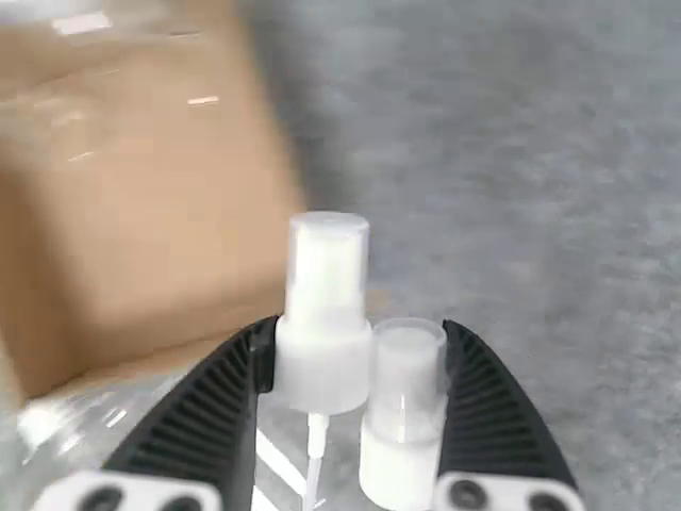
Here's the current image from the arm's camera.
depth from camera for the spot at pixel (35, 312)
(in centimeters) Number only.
26.4
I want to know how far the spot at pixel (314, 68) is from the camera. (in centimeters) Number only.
23.2
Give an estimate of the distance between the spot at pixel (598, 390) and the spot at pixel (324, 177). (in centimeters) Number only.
17.1
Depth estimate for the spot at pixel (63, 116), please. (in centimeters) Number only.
25.7
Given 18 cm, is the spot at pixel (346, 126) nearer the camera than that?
No.
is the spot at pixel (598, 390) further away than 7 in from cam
Yes.
